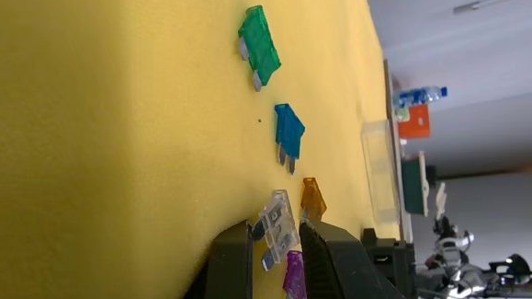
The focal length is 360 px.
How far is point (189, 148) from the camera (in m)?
0.08
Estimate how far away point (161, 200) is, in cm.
7.1
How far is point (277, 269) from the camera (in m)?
0.11
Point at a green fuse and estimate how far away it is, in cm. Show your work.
Location: (257, 48)
Edge pixels: (246, 15), (268, 80)
Span in the image = sqrt((268 - 246)**2 + (80 - 15)**2) = 69 px
Physical span ~ 2.0 cm
Depth = focal length * physical span / span in the image = 360 * 2.0 / 69 = 10.4 cm
